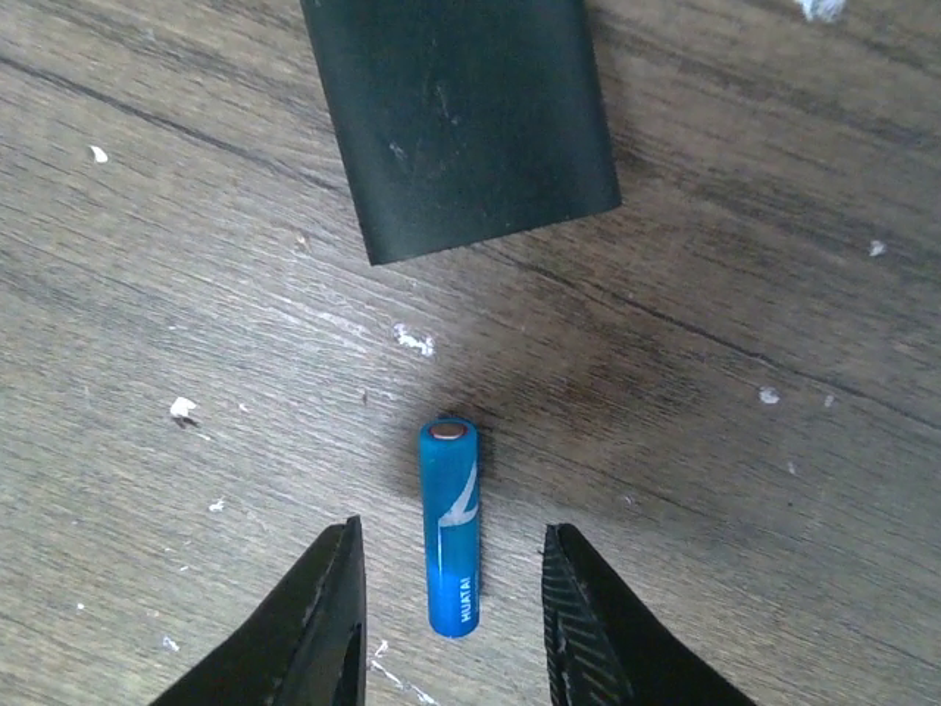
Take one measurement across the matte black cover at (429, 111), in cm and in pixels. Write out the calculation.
True span ≈ 3.8 cm
Endpoints: (337, 133), (596, 72)
Apparent span = √((596 - 337)² + (133 - 72)²) = 266 px
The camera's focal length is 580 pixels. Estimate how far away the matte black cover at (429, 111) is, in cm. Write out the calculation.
Distance from the camera = focal length · true span / apparent span = 580 · 3.8 / 266 = 8.3 cm
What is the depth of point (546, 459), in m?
0.106
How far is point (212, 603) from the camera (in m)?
0.133
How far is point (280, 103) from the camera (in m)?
0.093
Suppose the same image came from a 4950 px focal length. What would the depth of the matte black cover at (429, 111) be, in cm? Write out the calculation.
Distance from the camera = focal length · true span / apparent span = 4950 · 3.8 / 266 = 70.7 cm
